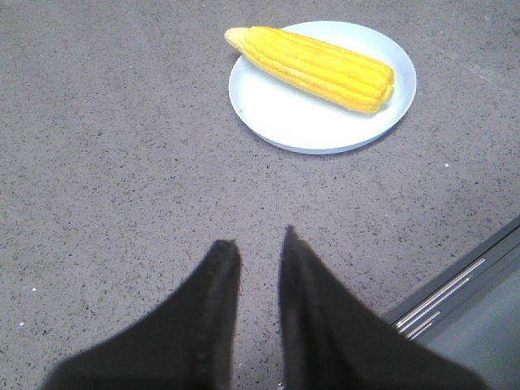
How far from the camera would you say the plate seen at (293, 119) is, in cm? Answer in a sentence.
Seen from the camera, the plate seen at (293, 119) lies at a depth of 38.9 centimetres.
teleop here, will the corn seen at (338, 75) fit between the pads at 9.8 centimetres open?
Yes.
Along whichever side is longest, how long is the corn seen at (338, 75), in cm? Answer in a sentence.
Measured along its longest side, the corn seen at (338, 75) is about 18.4 centimetres.
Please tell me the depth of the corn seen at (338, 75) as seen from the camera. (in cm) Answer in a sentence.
The distance between the lens and the corn seen at (338, 75) is 36.5 centimetres.
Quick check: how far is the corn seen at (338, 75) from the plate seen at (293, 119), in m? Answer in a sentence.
distance from the corn seen at (338, 75) to the plate seen at (293, 119) is roughly 0.059 metres
